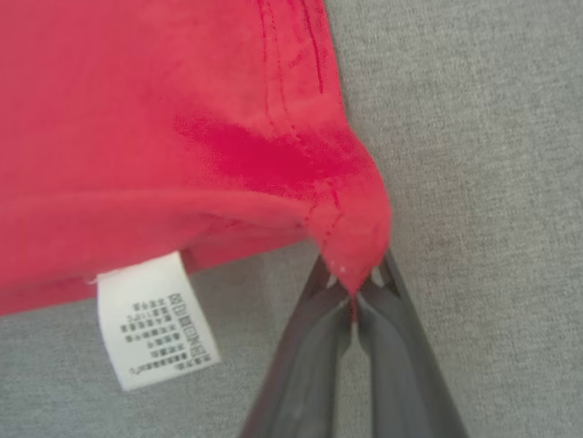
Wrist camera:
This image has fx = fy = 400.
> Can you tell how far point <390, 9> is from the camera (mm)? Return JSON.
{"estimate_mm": 139}
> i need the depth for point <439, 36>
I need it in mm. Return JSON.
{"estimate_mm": 133}
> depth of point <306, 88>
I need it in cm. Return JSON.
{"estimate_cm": 14.3}
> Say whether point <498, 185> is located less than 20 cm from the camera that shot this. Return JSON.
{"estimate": true}
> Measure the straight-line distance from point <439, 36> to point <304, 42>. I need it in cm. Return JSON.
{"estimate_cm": 4.9}
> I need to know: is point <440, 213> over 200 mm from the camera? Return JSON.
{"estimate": false}
